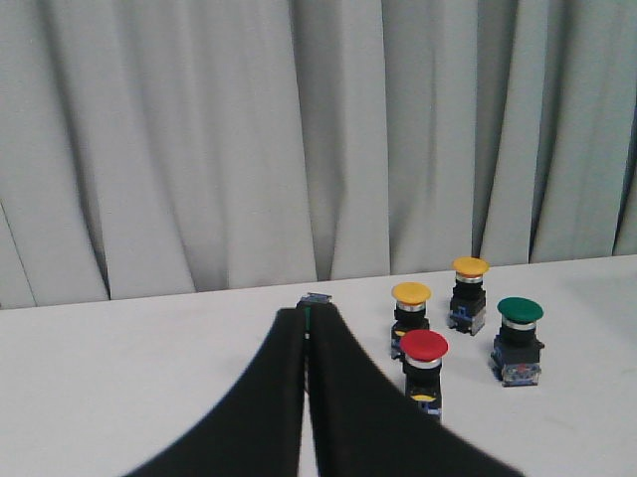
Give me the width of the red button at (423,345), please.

3.7 centimeters

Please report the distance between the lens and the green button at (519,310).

About 43.6 centimeters.

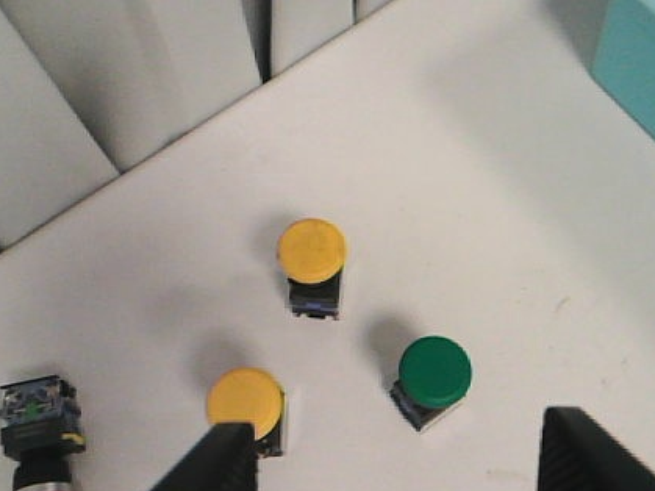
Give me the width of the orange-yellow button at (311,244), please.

3.7 centimeters

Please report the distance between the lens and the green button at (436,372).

About 39.9 centimeters.

